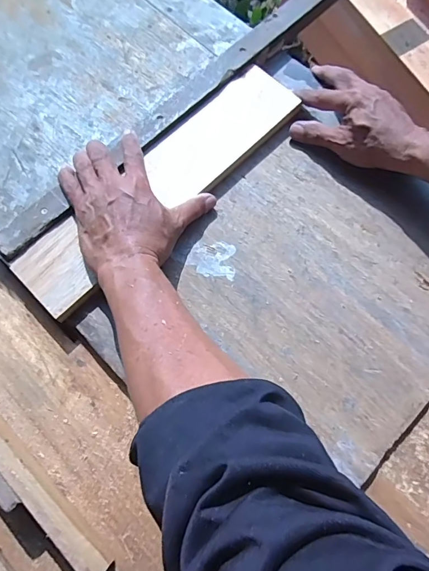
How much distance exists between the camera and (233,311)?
1.345ft

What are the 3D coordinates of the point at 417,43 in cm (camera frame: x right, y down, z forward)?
(31.3, -37.5, 64.4)

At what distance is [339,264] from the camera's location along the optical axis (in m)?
0.429

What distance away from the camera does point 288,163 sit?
46.4 cm

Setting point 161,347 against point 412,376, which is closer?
point 161,347

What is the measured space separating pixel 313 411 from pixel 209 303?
0.460 feet

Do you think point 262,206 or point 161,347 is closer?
point 161,347

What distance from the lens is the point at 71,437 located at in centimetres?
38.3

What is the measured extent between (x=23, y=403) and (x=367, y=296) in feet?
1.160

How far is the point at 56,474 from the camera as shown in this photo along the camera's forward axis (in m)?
0.373

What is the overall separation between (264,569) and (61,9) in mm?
644

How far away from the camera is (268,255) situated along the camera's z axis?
0.429 metres

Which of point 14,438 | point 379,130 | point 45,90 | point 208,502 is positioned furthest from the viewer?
point 45,90

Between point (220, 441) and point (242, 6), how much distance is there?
46.07 inches

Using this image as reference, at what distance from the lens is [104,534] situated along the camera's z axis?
0.359m

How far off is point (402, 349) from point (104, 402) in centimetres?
29.1

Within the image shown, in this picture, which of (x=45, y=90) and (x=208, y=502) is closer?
(x=208, y=502)

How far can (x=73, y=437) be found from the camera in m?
0.383

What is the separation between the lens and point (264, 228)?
440 millimetres

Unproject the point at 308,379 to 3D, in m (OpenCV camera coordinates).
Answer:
(0.088, 0.089, 0.393)

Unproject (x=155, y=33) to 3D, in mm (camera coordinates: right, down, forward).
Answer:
(-77, -325, 523)

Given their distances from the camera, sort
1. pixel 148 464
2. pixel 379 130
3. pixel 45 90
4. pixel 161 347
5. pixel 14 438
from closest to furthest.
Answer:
1. pixel 148 464
2. pixel 161 347
3. pixel 14 438
4. pixel 379 130
5. pixel 45 90

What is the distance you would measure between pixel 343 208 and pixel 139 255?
23.2 centimetres
